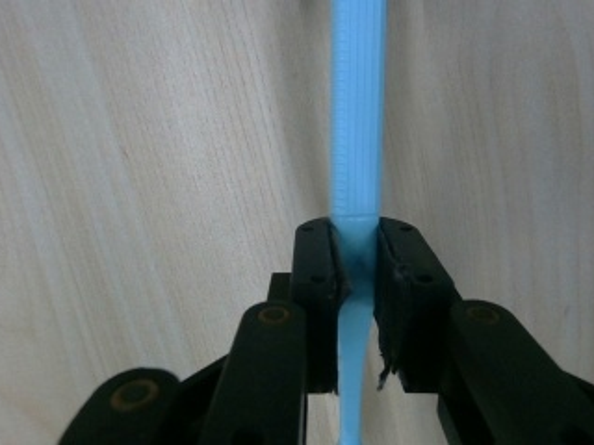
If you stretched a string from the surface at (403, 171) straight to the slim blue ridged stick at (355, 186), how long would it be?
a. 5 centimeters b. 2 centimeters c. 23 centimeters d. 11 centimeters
a.
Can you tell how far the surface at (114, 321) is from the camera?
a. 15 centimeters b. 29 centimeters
a.
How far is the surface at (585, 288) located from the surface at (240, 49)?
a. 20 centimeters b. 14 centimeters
b.
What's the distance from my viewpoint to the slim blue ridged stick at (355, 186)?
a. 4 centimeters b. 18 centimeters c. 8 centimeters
c.
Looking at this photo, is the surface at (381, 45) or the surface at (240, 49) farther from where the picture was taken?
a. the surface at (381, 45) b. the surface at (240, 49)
b.
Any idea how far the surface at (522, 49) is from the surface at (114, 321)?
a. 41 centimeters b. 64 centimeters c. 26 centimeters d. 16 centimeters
d.
